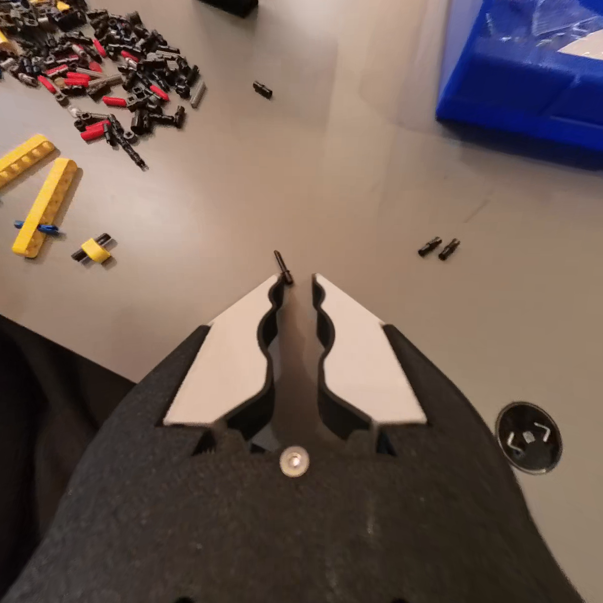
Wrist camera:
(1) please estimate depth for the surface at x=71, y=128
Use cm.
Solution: 18.2 cm.
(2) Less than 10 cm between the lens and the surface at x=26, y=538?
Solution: No.
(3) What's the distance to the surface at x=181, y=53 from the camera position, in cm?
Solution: 20.5 cm.
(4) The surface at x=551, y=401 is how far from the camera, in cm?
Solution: 14.0 cm.
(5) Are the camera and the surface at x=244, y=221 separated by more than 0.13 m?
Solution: Yes.
